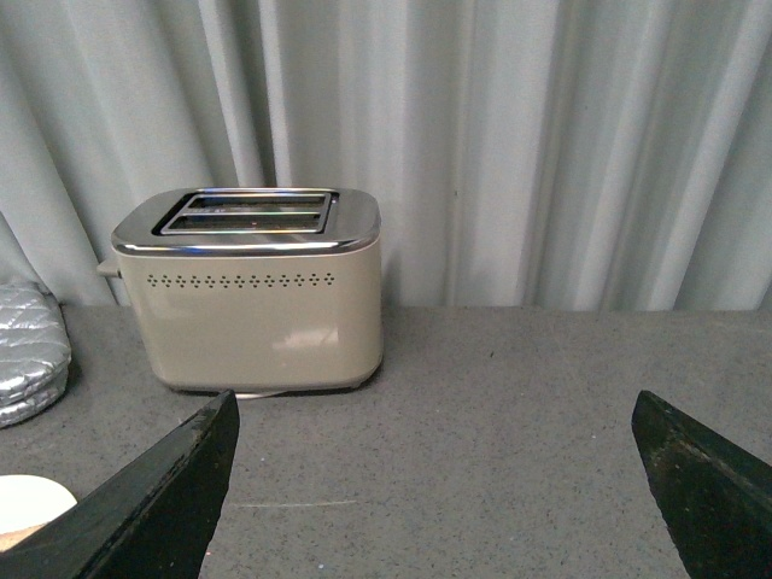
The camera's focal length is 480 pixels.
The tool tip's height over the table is 280 millimeters.
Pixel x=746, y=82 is 289 millimeters above the table.
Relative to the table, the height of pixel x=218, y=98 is 275 millimeters.
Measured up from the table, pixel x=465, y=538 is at 0 millimeters.
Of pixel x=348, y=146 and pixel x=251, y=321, pixel x=348, y=146 is higher.
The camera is 349 millimeters above the table.
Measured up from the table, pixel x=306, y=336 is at 85 millimeters.
